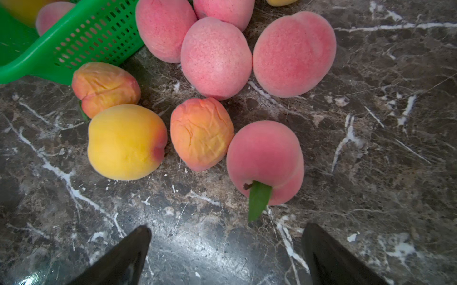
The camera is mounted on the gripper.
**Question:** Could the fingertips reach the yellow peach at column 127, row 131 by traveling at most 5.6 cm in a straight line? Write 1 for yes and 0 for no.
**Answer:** 0

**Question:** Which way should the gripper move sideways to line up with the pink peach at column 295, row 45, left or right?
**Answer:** right

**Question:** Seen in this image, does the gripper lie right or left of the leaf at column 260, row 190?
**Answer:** left

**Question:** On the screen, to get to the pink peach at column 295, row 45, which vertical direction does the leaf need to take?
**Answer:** up

